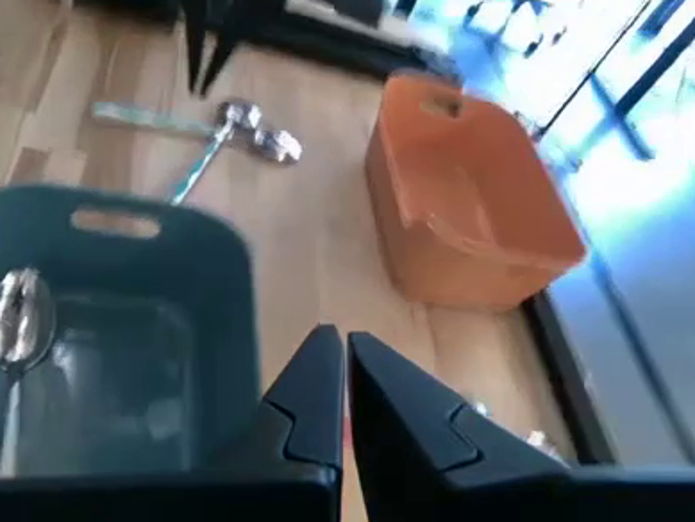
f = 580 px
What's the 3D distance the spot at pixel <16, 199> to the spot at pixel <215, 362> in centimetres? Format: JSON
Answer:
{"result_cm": 13.6}
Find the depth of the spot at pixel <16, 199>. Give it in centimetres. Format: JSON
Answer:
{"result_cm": 28.1}
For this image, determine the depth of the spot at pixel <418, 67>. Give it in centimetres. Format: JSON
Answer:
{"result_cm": 68.2}
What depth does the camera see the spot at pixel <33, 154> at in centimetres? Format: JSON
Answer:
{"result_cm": 39.6}
